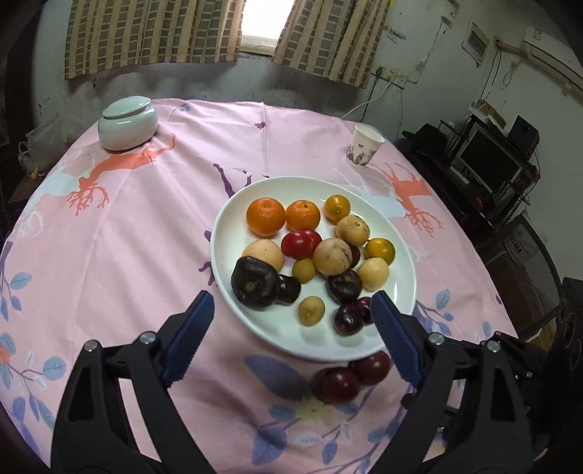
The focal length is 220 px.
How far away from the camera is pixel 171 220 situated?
0.258 m

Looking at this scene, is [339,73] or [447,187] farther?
[447,187]

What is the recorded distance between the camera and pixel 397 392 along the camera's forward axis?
18.2cm

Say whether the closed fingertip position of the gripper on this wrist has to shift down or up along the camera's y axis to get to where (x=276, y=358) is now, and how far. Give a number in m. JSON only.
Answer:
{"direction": "down", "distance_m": 0.087}

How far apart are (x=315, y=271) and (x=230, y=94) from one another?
40.55 inches

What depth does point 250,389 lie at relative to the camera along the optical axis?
163mm

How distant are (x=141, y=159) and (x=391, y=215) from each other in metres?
0.465

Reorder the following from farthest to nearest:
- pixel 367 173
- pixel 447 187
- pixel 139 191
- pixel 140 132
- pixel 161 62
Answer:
pixel 447 187
pixel 161 62
pixel 367 173
pixel 140 132
pixel 139 191

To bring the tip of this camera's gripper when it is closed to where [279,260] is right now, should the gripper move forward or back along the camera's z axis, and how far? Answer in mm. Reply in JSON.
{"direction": "forward", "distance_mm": 99}

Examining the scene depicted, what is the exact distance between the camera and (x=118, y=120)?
28.6 cm

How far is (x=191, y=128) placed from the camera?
419 mm

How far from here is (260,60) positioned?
813mm

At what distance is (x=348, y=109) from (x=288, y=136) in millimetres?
812

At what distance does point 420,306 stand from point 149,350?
31.7 cm

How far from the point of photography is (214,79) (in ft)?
2.731

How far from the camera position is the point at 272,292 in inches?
7.57

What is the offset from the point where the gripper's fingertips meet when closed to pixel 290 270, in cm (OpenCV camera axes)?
(0.0, 1.0, 12.3)

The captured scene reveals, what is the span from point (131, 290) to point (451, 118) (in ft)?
5.877

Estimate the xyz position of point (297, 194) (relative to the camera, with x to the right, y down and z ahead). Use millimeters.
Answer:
(9, -54, 327)

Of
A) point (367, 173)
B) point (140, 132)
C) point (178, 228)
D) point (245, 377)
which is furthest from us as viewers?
point (367, 173)

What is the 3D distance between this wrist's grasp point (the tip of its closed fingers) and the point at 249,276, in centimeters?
7.2

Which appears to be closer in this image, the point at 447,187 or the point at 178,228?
the point at 178,228

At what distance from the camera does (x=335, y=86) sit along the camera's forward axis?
97.3cm

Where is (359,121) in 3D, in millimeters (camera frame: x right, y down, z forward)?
(384, -622, 1122)

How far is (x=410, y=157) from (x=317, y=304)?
1.259 meters

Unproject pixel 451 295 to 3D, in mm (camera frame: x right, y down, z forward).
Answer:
(261, 105, 286)

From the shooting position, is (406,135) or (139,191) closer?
(139,191)
